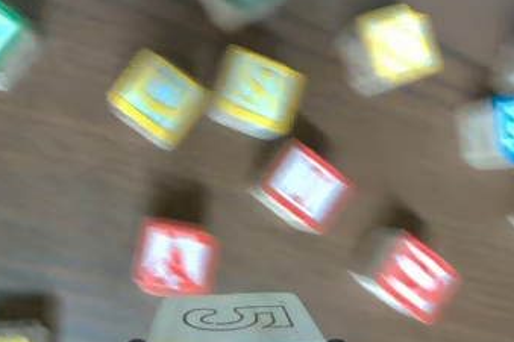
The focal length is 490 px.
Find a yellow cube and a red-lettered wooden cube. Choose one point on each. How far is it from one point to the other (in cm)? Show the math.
Yellow cube: pixel (156, 97), depth ≈ 21.5 cm
Red-lettered wooden cube: pixel (305, 186), depth ≈ 22.8 cm
Gap in the image plane ≈ 7.7 cm
Depth gap = 22.8 - 21.5 = 1.3 cm
Total distance = sqrt(gap in the image plane^2 + depth gap^2) = sqrt(7.7^2 + 1.3^2) = 7.8 cm
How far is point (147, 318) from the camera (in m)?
0.243
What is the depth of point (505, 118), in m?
0.249
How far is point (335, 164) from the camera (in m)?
0.263
